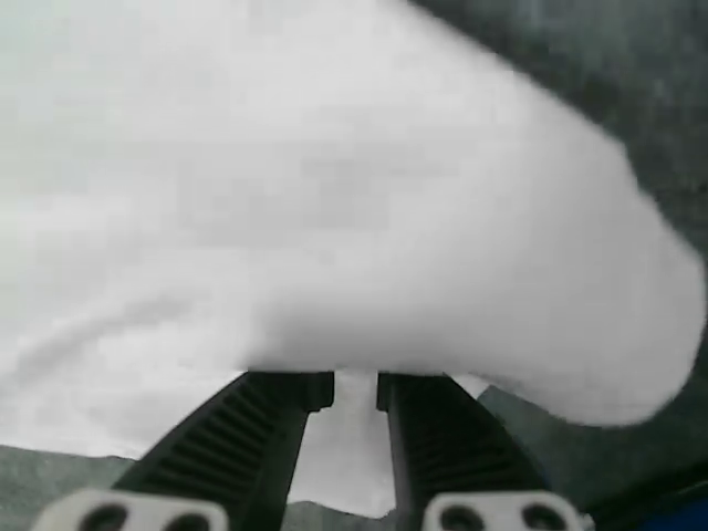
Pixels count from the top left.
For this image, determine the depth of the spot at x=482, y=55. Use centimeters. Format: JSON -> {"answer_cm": 9.4}
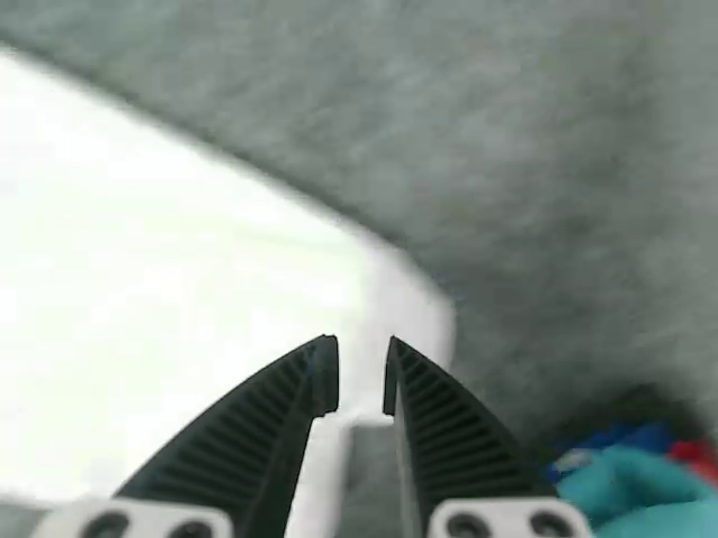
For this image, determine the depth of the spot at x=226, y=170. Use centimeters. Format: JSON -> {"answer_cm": 16.9}
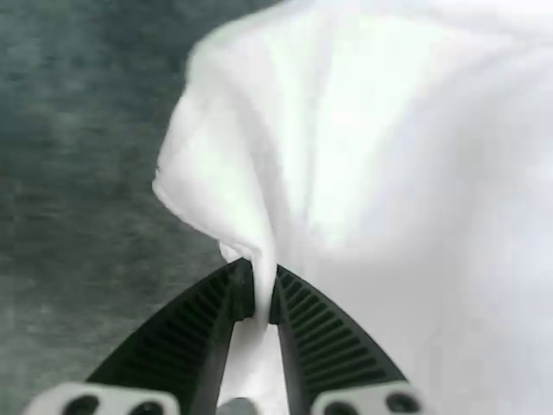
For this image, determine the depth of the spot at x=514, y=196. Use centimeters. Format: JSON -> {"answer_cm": 13.4}
